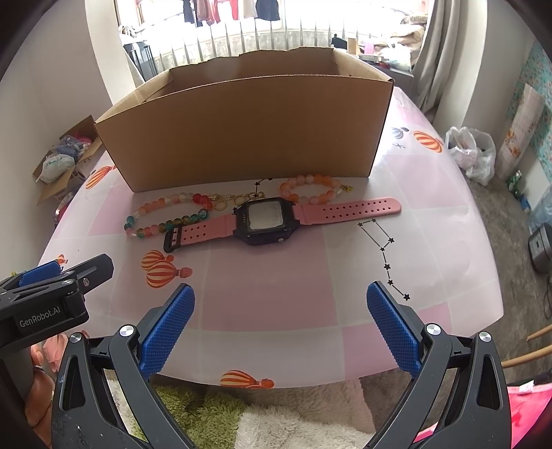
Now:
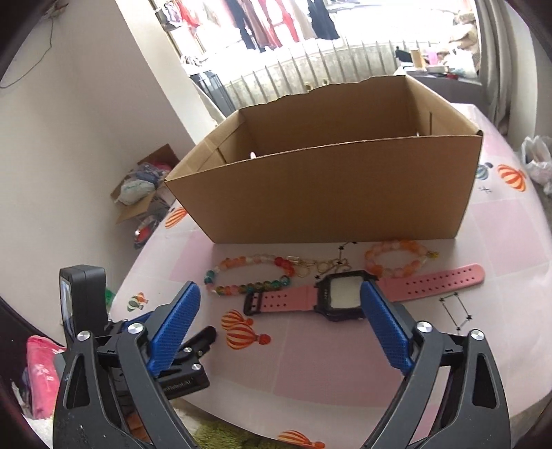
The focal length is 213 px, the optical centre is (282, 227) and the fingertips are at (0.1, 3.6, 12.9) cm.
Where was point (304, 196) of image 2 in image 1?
[223, 128]
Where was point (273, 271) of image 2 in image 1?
[192, 208]
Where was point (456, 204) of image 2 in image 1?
[367, 144]
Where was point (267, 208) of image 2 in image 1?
[188, 143]
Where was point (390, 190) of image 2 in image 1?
[305, 123]
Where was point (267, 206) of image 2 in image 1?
[188, 141]
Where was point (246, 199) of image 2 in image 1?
[169, 134]
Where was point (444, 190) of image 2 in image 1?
[355, 127]
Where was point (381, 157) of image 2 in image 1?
[298, 91]
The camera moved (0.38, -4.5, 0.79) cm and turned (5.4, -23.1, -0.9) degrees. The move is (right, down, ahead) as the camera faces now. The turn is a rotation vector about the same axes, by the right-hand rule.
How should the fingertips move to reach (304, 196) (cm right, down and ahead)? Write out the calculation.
Same point in image 1: (223, 128)
Lens distortion: too large to triangulate
Estimated depth ≈ 17.0 cm
Right of the camera = (x - centre x) × depth / focal length = (304 - 282) × 17.0 / 213 = 1.8 cm
Down from the camera = (y - centre y) × depth / focal length = (196 - 227) × 17.0 / 213 = -2.5 cm
From the fingertips = (right, down, depth) - fingertips = (1.8, -2.5, 17.0) - (0.1, 3.6, 12.9) = (1.7, -6.1, 4.1) cm
Between the fingers? no
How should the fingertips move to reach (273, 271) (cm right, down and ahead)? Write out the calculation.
Same point in image 1: (192, 208)
Lens distortion: small
With the camera's turn undone = (192, 208) rotated by (-5.4, 23.1, 0.9) degrees = (283, 228)
Disparity in y = 228 - 271 = -43 px
Pixels from centre = 228 - 227 = 1 px
Depth = (focal length × move down - pixels from centre × move ahead) / disparity = (213 × (-4.5) - 1 × 0.79) / (-43) = (-958.5 - 0.79) / (-43) = -959.29 / (-43) = 22.3 cm
Right of the camera = (x - centre x) × depth / focal length = (273 - 282) × 22.3 / 213 = -0.9 cm
Down from the camera = (y - centre y) × depth / focal length = (271 - 227) × 22.3 / 213 = 4.6 cm
From the fingertips = (right, down, depth) - fingertips = (-0.9, 4.6, 22.3) - (0.1, 3.6, 12.9) = (-1.0, 1.0, 9.4) cm
Between the fingers? no
